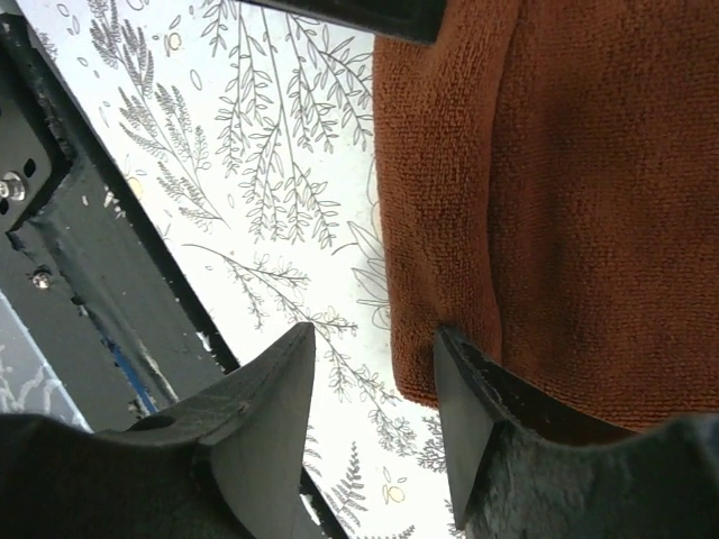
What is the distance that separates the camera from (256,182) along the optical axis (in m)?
0.19

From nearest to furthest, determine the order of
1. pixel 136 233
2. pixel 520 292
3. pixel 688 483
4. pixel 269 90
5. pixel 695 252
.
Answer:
pixel 688 483, pixel 695 252, pixel 520 292, pixel 269 90, pixel 136 233

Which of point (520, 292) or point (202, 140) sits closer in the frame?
point (520, 292)

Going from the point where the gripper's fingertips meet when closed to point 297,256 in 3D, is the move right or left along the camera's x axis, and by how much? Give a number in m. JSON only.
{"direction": "left", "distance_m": 0.028}

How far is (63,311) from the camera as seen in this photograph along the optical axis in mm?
263

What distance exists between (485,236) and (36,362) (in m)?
0.28

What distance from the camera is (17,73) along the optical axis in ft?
0.76

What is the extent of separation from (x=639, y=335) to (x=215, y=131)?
6.38 inches

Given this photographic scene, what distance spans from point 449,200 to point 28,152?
0.21 meters

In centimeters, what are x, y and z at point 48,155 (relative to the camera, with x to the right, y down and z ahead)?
(-14.2, -5.2, 22.6)

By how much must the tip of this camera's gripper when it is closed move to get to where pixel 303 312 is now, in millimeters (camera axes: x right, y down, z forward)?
(-26, -2, 47)

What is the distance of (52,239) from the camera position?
0.25 meters

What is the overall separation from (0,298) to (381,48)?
0.921 feet

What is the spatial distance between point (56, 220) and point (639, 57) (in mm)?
260

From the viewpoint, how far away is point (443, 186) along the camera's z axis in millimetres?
126

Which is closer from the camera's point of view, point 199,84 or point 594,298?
point 594,298

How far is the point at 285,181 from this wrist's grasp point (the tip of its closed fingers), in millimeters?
70

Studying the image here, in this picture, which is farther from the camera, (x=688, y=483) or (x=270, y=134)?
(x=270, y=134)

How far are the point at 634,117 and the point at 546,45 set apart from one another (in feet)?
0.09

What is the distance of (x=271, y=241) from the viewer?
194 mm

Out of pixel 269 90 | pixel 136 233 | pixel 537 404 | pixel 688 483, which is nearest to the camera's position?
pixel 688 483

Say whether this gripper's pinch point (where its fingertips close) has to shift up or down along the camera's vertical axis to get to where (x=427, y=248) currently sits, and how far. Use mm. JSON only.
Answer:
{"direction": "up", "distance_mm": 25}

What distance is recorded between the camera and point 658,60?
0.11 m

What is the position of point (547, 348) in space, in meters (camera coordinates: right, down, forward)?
(0.054, 0.023, 0.137)

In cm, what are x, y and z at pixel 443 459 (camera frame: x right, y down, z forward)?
(3.2, 7.3, 18.5)

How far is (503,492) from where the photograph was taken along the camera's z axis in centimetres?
6.6

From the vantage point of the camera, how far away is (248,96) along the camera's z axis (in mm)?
180
